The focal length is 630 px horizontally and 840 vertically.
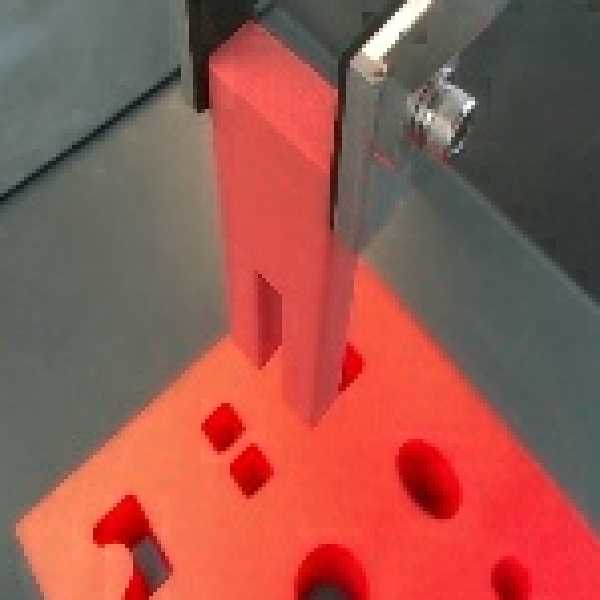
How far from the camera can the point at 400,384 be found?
36.0 cm

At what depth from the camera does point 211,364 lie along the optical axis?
363 mm

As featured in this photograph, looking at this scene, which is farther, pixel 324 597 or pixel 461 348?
pixel 461 348

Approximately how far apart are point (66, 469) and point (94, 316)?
0.085 m

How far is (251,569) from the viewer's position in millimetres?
314

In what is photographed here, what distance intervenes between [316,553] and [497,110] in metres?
0.266

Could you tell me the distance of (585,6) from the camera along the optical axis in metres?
0.376

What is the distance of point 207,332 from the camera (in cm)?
42.9

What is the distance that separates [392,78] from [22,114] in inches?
17.64

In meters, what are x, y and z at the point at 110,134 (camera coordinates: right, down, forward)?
(-0.157, -0.102, 0.506)

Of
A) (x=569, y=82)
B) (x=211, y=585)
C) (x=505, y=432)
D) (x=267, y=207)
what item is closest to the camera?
(x=267, y=207)

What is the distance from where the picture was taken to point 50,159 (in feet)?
1.603

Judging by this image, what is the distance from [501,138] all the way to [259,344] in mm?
305

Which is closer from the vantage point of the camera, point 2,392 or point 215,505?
point 215,505

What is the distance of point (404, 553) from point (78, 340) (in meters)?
0.240

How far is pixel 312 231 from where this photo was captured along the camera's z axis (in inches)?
5.74

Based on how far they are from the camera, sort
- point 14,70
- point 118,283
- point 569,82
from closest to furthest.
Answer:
point 569,82, point 118,283, point 14,70

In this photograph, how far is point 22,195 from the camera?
477mm

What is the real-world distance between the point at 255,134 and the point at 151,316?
307mm

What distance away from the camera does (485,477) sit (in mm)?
338

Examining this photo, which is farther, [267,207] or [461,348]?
[461,348]

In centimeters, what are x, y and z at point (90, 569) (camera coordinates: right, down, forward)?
(-10.5, 10.2, 31.1)

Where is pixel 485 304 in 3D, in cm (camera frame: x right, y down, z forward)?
(12.8, 0.2, 44.5)
